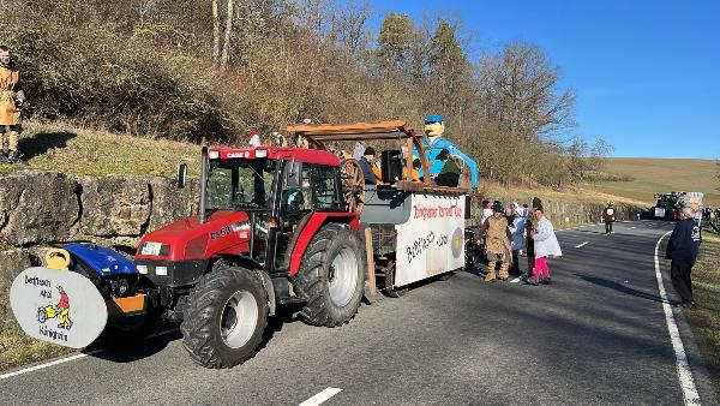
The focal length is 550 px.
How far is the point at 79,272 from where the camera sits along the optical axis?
511 centimetres

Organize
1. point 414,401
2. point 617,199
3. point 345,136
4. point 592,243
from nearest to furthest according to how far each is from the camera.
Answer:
point 414,401
point 345,136
point 592,243
point 617,199

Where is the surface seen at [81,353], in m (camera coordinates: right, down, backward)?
(-2.99, 1.61, -5.85)

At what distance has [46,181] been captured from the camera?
728 centimetres

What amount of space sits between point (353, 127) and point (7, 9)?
774 centimetres

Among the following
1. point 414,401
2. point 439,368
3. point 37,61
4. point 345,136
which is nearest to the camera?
point 414,401

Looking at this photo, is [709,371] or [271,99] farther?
[271,99]

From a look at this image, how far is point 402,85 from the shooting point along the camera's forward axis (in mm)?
40469

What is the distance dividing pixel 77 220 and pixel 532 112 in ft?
168

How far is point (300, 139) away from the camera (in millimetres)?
9430

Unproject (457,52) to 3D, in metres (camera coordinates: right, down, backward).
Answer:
(8.37, -12.89, -46.72)

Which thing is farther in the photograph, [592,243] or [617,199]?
[617,199]

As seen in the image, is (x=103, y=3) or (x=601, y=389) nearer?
(x=601, y=389)

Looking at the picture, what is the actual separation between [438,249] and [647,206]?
70.4 m

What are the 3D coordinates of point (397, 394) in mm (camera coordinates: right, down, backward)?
(329, 1666, -4750)

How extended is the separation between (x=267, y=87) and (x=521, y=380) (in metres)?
18.3

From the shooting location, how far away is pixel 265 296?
5.72 metres

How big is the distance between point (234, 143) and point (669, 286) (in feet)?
42.7

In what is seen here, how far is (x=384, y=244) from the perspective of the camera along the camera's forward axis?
839cm

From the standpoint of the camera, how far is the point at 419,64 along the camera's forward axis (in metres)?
47.1

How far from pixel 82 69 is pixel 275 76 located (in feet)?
33.1

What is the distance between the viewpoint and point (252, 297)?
5.53 m

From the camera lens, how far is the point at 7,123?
813cm
